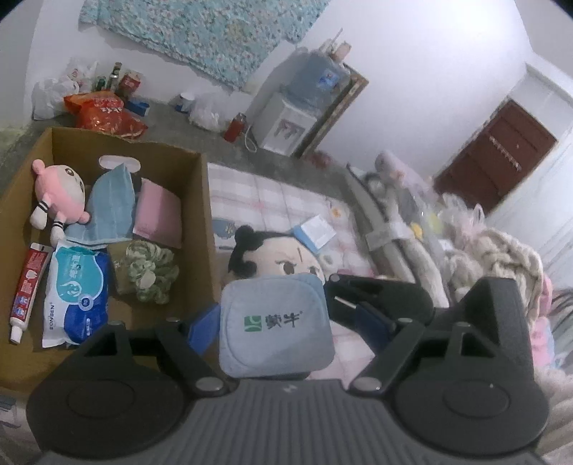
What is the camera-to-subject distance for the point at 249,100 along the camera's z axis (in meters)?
1.613

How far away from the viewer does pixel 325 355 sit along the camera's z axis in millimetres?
114

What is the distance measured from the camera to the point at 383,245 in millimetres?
692

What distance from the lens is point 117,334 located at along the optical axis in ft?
0.237

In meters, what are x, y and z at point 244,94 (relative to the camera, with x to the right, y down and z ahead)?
(-0.288, -0.976, 1.564)

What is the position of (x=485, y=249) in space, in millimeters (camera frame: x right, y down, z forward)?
(661, 25, 719)

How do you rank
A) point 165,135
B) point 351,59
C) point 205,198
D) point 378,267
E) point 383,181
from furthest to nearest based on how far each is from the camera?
1. point 351,59
2. point 165,135
3. point 383,181
4. point 378,267
5. point 205,198

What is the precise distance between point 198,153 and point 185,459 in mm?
437

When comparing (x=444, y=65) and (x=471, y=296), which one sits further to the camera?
(x=444, y=65)

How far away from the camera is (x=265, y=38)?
127.4cm

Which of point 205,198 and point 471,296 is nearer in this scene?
point 471,296

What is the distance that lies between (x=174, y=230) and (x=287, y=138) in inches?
58.40

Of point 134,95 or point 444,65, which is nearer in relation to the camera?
point 134,95

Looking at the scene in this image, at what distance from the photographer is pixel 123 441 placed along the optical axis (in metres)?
0.034

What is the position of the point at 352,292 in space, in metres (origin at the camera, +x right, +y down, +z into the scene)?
(0.041, 0.033, 0.167)

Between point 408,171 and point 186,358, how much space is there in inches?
77.44

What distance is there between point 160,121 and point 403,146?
203.6 cm

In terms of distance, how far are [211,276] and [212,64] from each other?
5.149 ft

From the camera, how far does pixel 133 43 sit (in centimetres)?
101.7

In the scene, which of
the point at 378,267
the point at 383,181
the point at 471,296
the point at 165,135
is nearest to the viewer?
the point at 471,296

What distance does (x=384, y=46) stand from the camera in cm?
141.9

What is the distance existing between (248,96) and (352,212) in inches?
49.70

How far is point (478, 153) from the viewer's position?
224.2 cm
